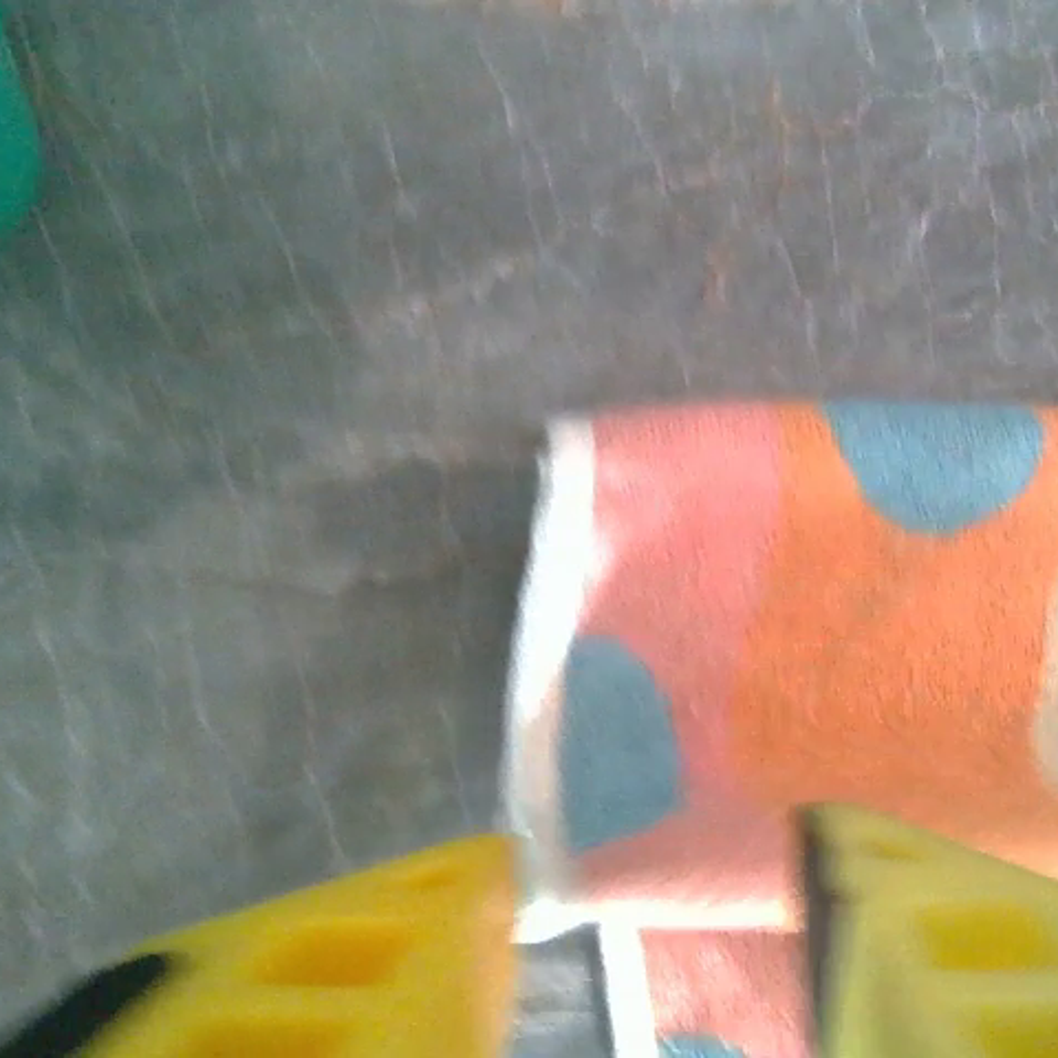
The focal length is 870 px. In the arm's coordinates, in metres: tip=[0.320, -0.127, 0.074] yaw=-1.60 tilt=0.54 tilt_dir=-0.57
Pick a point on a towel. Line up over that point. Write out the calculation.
Towel: at (1054, 638)
Where the gripper would land: (576, 757)
Offset right in the picture ≈ 0.088 m
Offset up in the picture ≈ 0.015 m
Picture right, in the arm's axes = (cos(yaw), sin(yaw)) = (cos(-1.60), sin(-1.60)) = (-0.029, -1.000)
Picture up, in the arm's axes = (-sin(yaw), cos(yaw)) = (1.000, -0.029)
Move = offset right × picture right + offset up × picture up = 0.088 × (-0.029, -1.000) + 0.015 × (1.000, -0.029) = (0.012, -0.088) m
New position = tip + move = (0.320, -0.127) + (0.012, -0.088) = (0.332, -0.215) m
Length of the move = √(0.012² + (-0.088)²) = 0.089 m
Lined up before the move (within 0.02 m)? 0.089 ≥ 0.02, so no
